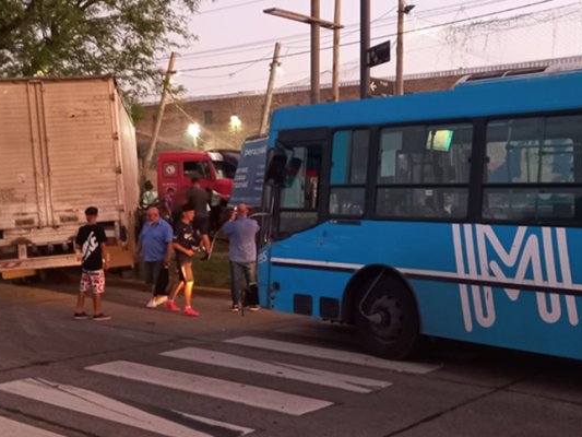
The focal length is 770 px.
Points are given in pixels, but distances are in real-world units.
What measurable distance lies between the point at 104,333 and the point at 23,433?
438 cm

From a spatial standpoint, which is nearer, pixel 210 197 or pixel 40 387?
pixel 40 387

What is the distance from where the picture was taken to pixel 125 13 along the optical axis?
21204 millimetres

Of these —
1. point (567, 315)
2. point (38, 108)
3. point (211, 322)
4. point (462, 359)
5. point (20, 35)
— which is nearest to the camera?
point (567, 315)

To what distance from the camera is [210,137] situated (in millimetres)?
48956

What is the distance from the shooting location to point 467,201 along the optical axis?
7.58 metres

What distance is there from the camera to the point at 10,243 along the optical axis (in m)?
13.8

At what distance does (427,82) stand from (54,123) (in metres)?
27.4

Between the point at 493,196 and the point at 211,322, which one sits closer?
the point at 493,196

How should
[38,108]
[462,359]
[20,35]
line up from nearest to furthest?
[462,359]
[38,108]
[20,35]

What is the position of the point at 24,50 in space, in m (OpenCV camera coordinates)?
(-6.78, -4.26, 19.51)

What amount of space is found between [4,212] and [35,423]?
825 centimetres

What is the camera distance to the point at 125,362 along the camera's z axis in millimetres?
8483

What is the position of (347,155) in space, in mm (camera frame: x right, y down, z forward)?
(653, -722, 8802)

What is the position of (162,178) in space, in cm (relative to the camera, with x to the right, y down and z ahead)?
(-419, -130, 2492)

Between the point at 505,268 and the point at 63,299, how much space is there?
9007 mm

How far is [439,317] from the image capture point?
778 centimetres

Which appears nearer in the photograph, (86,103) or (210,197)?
(86,103)

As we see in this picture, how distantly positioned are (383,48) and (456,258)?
7.40 m

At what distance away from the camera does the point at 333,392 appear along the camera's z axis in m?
7.09

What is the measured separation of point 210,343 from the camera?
958cm

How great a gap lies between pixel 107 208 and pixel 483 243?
860 cm

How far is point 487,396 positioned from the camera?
699cm
